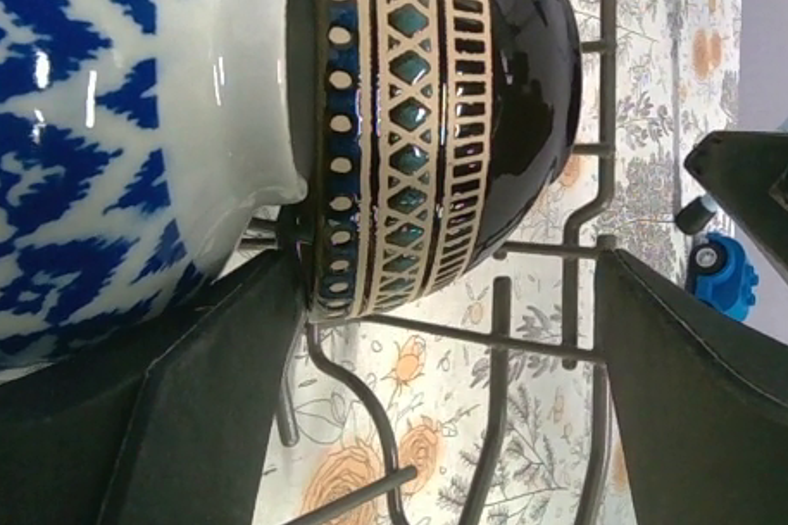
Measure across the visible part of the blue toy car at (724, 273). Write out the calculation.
True size ≈ 5.2 cm
Opposite edges: (689, 256), (753, 288)
Size in pixels = √((753 − 689)² + (288 − 256)²) = 72 px
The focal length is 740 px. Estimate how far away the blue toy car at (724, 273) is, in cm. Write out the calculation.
Distance from the camera = focal length × true size / size in pixels = 740 × 5.2 / 72 = 53.4 cm
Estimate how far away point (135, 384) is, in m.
0.08
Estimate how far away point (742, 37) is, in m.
0.71
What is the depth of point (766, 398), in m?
0.07
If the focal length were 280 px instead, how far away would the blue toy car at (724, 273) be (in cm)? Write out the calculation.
Distance from the camera = focal length × true size / size in pixels = 280 × 5.2 / 72 = 20.2 cm
